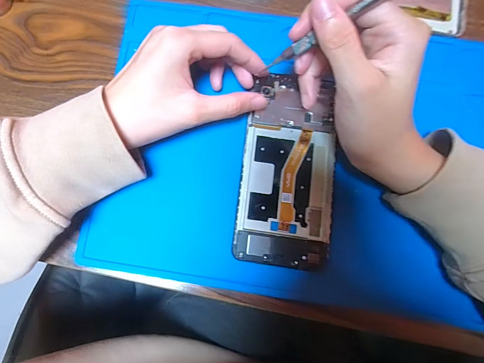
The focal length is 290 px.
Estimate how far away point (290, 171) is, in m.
0.225
